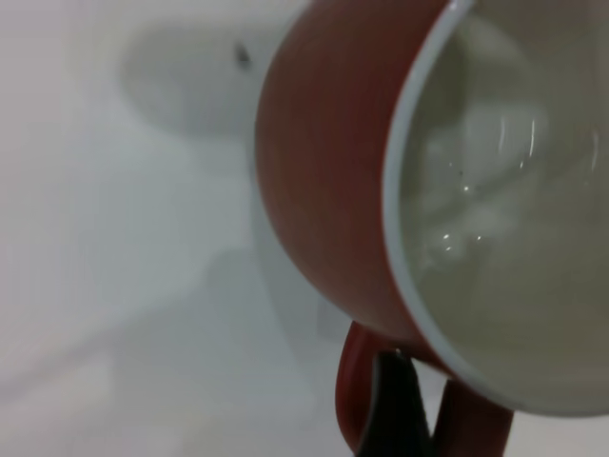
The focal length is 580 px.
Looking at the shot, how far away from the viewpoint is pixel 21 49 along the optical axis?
14.0 cm

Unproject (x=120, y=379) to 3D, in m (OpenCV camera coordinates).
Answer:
(-0.051, 0.042, 0.166)

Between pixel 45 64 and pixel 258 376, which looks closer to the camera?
pixel 45 64

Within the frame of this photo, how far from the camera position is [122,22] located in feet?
0.469

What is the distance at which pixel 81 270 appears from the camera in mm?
156

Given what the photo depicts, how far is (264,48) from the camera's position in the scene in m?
0.152

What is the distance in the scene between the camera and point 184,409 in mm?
173

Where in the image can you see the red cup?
(343, 189)

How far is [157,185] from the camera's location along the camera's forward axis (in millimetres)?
155

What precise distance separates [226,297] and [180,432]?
0.044m

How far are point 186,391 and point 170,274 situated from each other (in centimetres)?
3.7

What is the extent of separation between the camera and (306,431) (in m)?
0.184

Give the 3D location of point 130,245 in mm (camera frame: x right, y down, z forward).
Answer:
(-46, 3, 157)

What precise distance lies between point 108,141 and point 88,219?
0.021 metres

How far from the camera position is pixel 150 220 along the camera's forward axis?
15.7 centimetres

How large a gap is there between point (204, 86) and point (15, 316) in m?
0.079

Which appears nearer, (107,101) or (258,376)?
(107,101)
